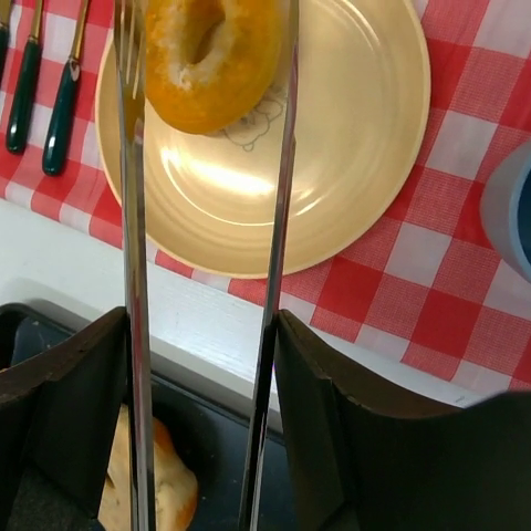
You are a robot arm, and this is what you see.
remaining stroke from the gripper tips to the plate @ (364,60) = 16.0 centimetres
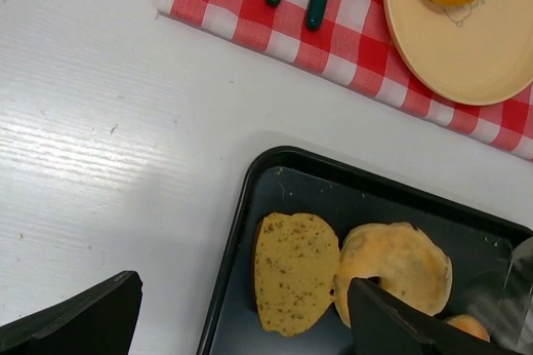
remaining stroke from the gripper tips to the bread slice @ (295,253) = 13.0 centimetres
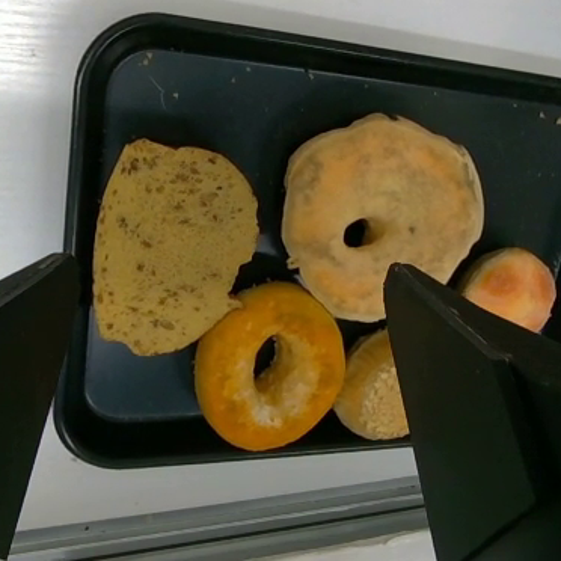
remaining stroke from the gripper tips to the bread slice @ (177,236) = 9.4 centimetres
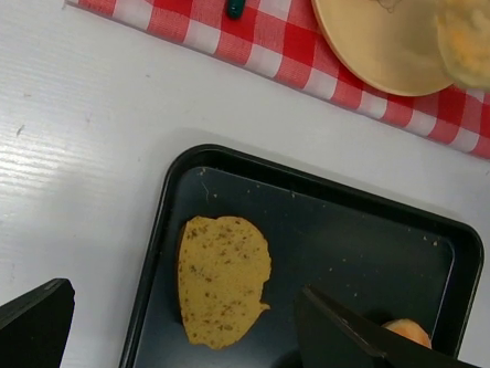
remaining stroke from the gripper tips to the bread slice @ (224,255) = 13.4 centimetres
